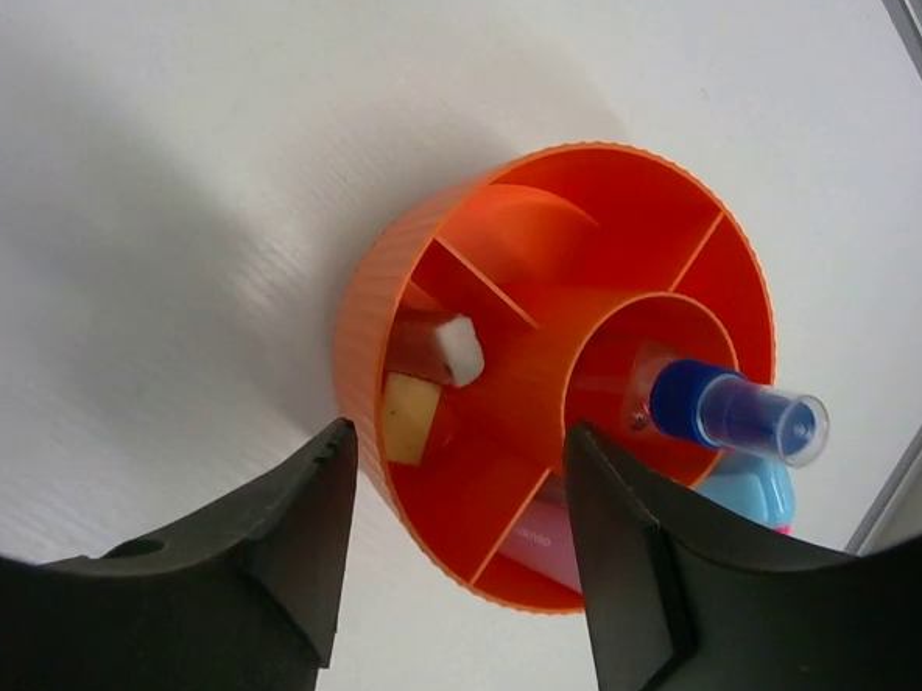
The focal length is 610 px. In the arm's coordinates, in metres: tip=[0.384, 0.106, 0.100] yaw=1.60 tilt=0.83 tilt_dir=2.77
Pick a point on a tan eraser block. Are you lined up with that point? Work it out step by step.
Tan eraser block: pixel (410, 400)
Going straight down, the gripper lands at: (381, 388)
Offset right in the picture ≈ 0.010 m
Offset up in the picture ≈ -0.005 m
Picture right, in the arm's axes = (cos(yaw), sin(yaw)) = (cos(1.60), sin(1.60)) = (-0.029, 1.000)
Picture up, in the arm's axes = (-sin(yaw), cos(yaw)) = (-1.000, -0.029)
Move = offset right × picture right + offset up × picture up = 0.010 × (-0.029, 1.000) + (-0.005) × (-1.000, -0.029) = (0.005, 0.010) m
Goal = tip + move = (0.384, 0.106) + (0.005, 0.010) = (0.389, 0.116) m
Distance to move = √(0.005² + 0.010²) = 0.011 m
Lined up (within 0.02 m)? 0.011 < 0.02, so yes
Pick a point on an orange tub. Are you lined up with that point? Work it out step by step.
Orange tub: pixel (583, 252)
Going straight down, the gripper lands at: (381, 388)
Offset right in the picture ≈ 0.090 m
Offset up in the picture ≈ 0.049 m
Picture right, in the arm's axes = (cos(yaw), sin(yaw)) = (cos(1.60), sin(1.60)) = (-0.029, 1.000)
Picture up, in the arm's axes = (-sin(yaw), cos(yaw)) = (-1.000, -0.029)
Move = offset right × picture right + offset up × picture up = 0.090 × (-0.029, 1.000) + 0.049 × (-1.000, -0.029) = (-0.052, 0.089) m
Goal = tip + move = (0.384, 0.106) + (-0.052, 0.089) = (0.332, 0.195) m
Distance to move = √((-0.052)² + 0.089²) = 0.103 m
Lined up (within 0.02 m)? 0.103 ≥ 0.02, so no
